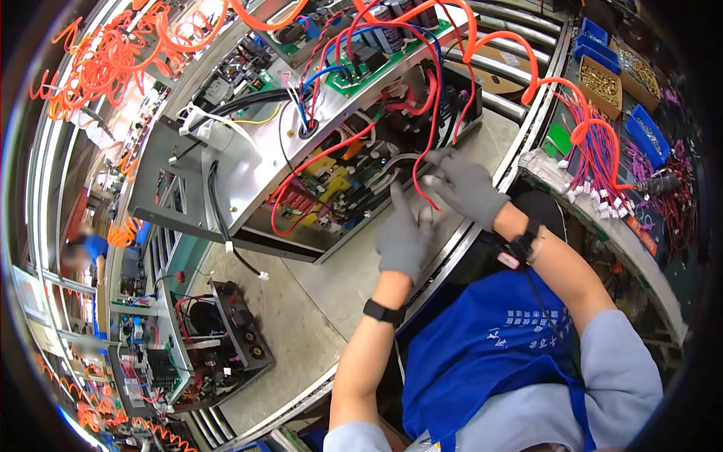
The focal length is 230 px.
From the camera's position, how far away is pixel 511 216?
27.8 centimetres

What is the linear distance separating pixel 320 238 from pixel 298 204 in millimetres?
165

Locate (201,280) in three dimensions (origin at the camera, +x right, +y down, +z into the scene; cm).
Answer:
(-65.1, 26.3, 77.7)

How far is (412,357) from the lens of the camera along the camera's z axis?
0.442 metres

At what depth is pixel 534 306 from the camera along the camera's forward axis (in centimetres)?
29.9

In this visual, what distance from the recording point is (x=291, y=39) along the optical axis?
0.259 m

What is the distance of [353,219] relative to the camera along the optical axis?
1.631 feet

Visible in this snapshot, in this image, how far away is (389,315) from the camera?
30.6cm

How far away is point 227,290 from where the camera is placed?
1.798 ft

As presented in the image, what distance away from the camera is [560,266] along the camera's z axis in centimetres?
23.5

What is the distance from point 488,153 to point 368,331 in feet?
1.332

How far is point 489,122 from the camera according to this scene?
1.410 ft

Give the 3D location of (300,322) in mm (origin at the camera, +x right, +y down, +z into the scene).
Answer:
(-136, 250, 498)

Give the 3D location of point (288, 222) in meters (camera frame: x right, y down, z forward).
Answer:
(-0.125, 0.010, 0.408)

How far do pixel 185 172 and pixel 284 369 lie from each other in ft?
1.647
